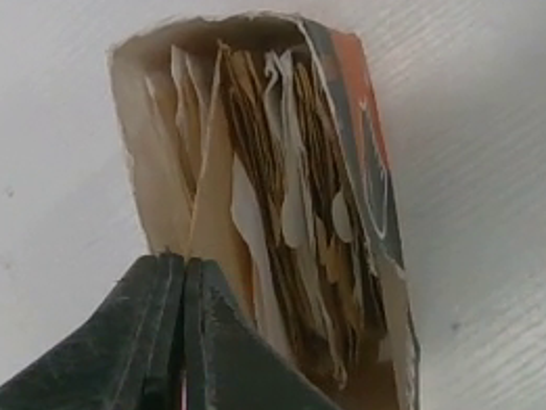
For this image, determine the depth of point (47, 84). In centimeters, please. 35.6
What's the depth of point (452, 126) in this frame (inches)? 13.0
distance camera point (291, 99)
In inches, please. 8.5
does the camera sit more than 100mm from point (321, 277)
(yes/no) yes
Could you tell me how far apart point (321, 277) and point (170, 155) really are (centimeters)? 5.3
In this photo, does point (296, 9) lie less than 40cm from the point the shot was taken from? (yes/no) yes
